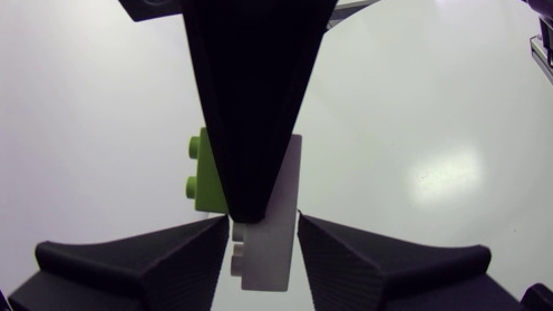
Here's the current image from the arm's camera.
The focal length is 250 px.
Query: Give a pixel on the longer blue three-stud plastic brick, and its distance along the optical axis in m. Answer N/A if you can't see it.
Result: N/A
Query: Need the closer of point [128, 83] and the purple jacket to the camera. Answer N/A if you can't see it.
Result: N/A
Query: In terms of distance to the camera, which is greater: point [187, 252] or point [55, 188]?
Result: point [55, 188]
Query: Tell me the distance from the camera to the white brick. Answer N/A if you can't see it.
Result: around 0.088 m
